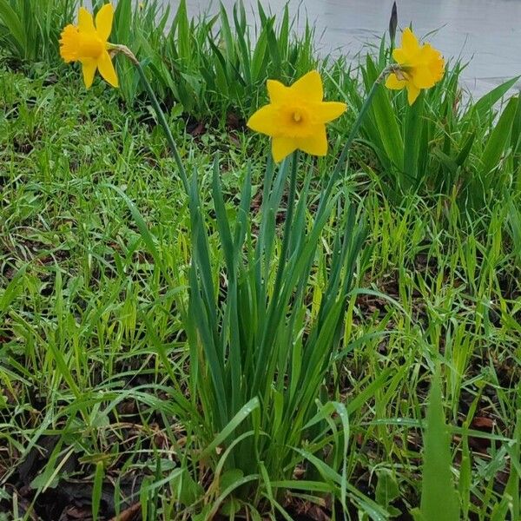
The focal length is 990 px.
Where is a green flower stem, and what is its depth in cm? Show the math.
Location: (279, 275)
Edges: (254, 395), (298, 152)
Size in the image = sqrt((298 - 254)**2 + (395 - 152)**2) = 247 px
Physical size ~ 24.8 cm
Distance = focal length * physical size / size in the image = 990 * 24.8 / 247 = 99.4 cm
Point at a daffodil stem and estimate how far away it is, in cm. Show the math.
Location: (287, 221)
Edges: (275, 298), (298, 152)
Size in the image = sqrt((298 - 275)**2 + (298 - 152)**2) = 148 px
Physical size ~ 14.0 cm
Distance = focal length * physical size / size in the image = 990 * 14.0 / 148 = 93.6 cm
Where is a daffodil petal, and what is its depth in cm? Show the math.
Location: (108, 69)
Edges: (102, 53), (116, 88)
Size in the image = sqrt((116 - 102)**2 + (88 - 53)**2) = 38 px
Physical size ~ 3.6 cm
Distance = focal length * physical size / size in the image = 990 * 3.6 / 38 = 93.8 cm
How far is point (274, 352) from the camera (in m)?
1.03
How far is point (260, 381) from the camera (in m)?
1.03
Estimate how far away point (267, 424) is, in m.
1.05
